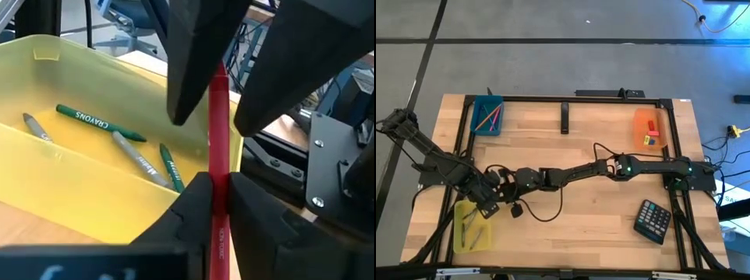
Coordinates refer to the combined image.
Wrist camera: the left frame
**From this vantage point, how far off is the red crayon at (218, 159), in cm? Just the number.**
10.8

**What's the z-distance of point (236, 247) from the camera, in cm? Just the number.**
8.9

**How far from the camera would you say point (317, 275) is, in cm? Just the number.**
4.3

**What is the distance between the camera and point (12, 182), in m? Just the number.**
0.170

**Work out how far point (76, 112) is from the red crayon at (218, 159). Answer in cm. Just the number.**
20.4

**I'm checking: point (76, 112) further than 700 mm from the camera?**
no

